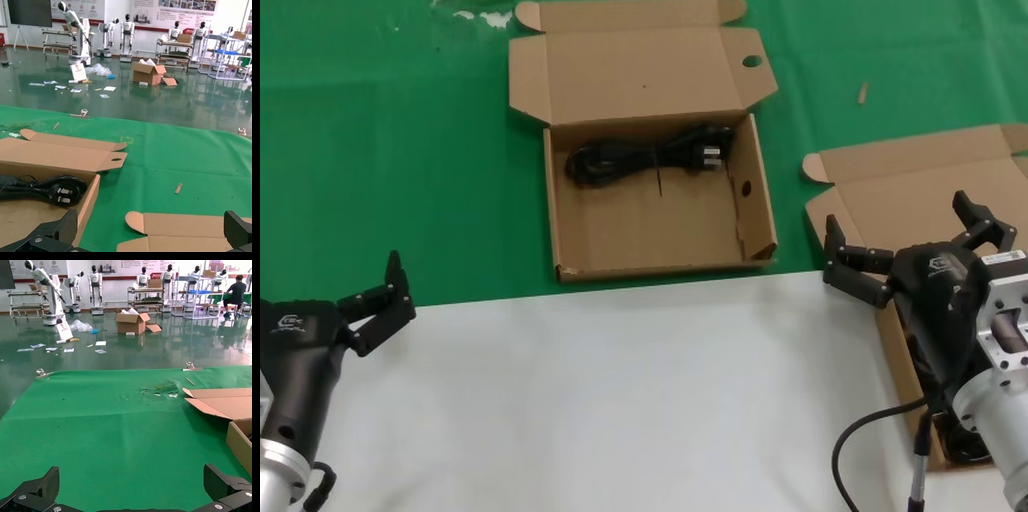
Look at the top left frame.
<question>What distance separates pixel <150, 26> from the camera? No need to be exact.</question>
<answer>5.7 m</answer>
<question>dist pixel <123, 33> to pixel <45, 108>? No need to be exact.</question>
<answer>3.9 m</answer>
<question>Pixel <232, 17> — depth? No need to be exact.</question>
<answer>5.0 m</answer>
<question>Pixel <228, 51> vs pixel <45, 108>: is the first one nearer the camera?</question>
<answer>no</answer>
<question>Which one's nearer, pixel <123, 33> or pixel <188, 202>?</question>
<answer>pixel <188, 202></answer>
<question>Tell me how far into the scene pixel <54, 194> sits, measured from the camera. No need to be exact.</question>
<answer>0.4 m</answer>
